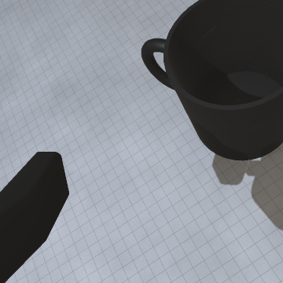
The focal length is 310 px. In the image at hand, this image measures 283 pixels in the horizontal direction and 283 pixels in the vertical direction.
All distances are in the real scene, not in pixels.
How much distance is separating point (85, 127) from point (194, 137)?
11.8cm

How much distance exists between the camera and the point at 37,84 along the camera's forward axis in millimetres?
375

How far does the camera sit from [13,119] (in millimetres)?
369

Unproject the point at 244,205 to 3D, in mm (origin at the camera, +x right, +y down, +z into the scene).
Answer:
(86, 53, 246)

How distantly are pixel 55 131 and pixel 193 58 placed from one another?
17.4 centimetres

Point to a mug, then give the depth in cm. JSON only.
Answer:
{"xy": [236, 71], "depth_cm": 28.6}

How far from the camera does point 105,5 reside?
1.260ft

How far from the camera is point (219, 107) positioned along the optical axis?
175 mm

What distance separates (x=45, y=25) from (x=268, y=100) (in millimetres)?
333

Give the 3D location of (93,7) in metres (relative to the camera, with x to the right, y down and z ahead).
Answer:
(-0.058, -0.166, 0.390)

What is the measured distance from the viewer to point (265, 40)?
0.23 metres

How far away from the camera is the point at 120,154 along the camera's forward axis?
0.30 m

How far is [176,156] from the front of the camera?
283 millimetres

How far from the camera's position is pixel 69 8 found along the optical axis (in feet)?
1.33
